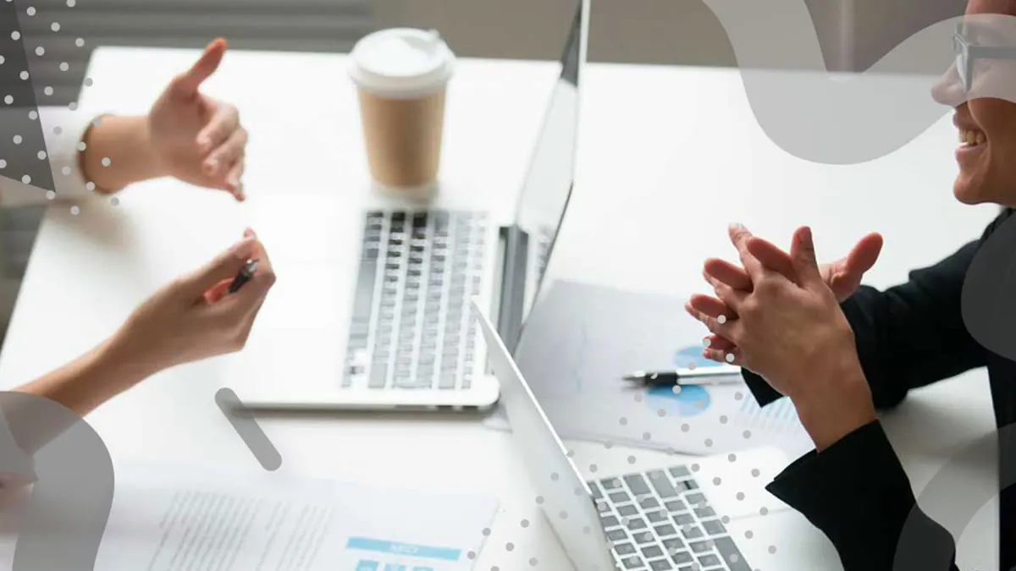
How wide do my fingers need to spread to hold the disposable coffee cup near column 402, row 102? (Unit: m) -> Around 0.072 metres, I'd say.
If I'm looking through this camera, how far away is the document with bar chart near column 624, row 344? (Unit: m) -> About 1.458 metres.
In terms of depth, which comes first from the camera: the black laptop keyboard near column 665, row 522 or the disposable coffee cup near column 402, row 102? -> Pretty sure it's the black laptop keyboard.
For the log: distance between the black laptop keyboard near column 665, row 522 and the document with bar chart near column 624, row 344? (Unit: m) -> Just about 0.195 metres.
